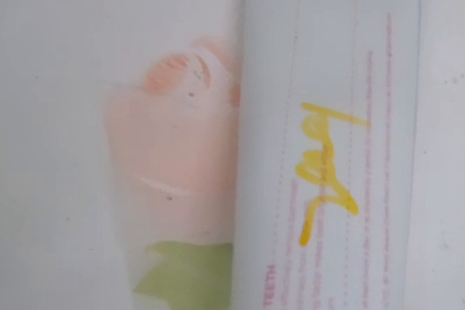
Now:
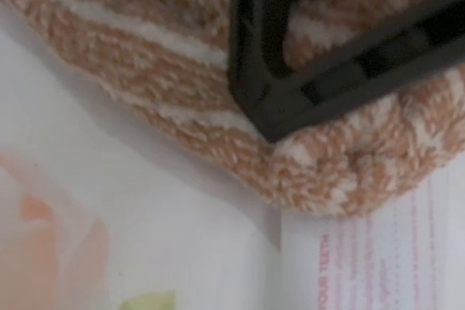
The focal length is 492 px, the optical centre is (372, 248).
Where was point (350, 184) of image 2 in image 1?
moved
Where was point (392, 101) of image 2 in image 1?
moved
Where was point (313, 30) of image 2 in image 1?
moved
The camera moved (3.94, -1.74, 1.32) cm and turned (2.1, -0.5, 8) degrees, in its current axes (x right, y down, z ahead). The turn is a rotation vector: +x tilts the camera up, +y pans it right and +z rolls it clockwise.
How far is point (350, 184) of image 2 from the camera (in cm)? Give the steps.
Match in image 1: it moved, so can't triangulate
Estimated depth ≈ 9.6 cm
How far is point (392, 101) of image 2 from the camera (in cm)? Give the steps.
Match in image 1: it moved, so can't triangulate
Estimated depth ≈ 9.2 cm
